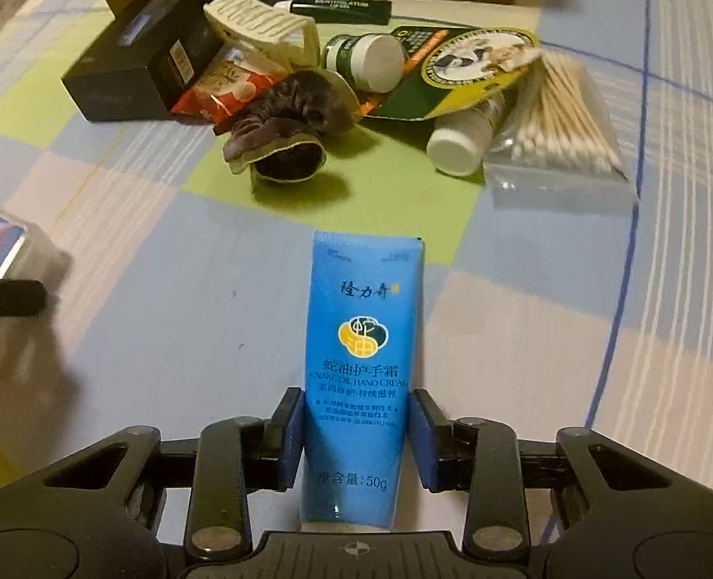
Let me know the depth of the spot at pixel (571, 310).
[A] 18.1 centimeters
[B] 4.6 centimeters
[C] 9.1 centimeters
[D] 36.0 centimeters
A
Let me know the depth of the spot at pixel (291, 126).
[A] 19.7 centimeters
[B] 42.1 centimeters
A
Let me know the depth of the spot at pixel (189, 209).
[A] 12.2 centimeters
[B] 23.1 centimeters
B
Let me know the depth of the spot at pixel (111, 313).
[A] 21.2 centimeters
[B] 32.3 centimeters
A
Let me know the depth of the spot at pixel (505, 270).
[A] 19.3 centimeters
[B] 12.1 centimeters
A
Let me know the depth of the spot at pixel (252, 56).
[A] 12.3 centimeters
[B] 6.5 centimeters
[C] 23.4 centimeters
C
